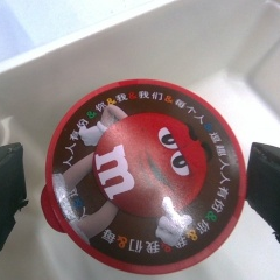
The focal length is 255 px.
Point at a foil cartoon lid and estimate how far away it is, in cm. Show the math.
Location: (146, 175)
Endpoints: (55, 131), (235, 221)
Size in the image = sqrt((235 - 55)^2 + (221 - 131)^2) = 201 px
Real size ≈ 6.3 cm
Distance = focal length * real size / size in the image = 255 * 6.3 / 201 = 8.0 cm
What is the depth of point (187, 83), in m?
0.168
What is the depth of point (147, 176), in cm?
7.7
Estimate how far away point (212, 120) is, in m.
0.086
